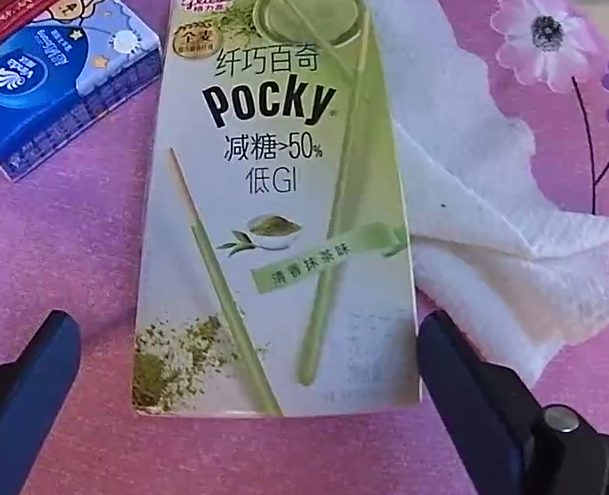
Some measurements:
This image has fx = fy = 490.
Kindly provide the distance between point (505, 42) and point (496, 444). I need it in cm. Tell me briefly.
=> Straight line: 17.1 centimeters.
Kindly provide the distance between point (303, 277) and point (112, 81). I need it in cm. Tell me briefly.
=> Straight line: 9.7 centimeters.
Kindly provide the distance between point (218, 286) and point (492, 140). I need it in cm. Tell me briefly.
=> Straight line: 11.5 centimeters.
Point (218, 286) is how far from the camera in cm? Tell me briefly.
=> About 12.8 centimeters from the camera.
